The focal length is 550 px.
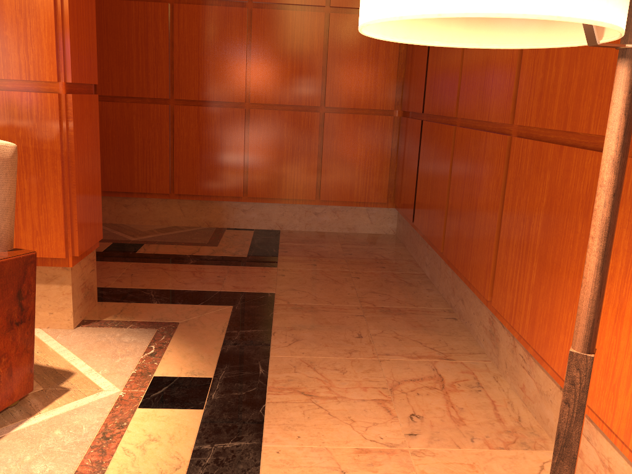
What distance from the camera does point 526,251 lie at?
2.12 metres

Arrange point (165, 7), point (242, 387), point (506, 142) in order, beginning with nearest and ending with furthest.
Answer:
point (242, 387) → point (506, 142) → point (165, 7)

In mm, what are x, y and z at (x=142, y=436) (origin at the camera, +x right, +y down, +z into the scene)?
(-593, 756, 1867)

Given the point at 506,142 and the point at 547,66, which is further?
the point at 506,142

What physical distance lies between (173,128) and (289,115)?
3.21 feet

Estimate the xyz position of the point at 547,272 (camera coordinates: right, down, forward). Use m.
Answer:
(0.82, 0.20, 1.94)

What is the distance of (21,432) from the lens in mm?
1857

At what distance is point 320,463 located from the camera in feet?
5.83

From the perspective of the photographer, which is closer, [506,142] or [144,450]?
[144,450]

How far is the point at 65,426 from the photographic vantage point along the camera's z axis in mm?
1899

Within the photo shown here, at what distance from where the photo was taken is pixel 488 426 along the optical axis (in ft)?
6.66

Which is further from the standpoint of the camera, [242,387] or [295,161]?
[295,161]

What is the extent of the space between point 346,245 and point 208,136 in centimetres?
148

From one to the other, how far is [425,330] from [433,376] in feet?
1.63

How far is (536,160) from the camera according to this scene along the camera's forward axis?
206 centimetres

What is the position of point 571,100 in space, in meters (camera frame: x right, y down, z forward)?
(0.85, -0.38, 1.83)

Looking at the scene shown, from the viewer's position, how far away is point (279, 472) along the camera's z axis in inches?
67.9

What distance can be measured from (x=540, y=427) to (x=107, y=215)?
389 cm

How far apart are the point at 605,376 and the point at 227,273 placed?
2.49 meters

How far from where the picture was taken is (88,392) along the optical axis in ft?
6.95

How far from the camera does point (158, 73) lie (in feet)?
14.7

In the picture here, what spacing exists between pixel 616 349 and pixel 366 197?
332 centimetres

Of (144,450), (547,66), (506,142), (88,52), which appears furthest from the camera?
(88,52)
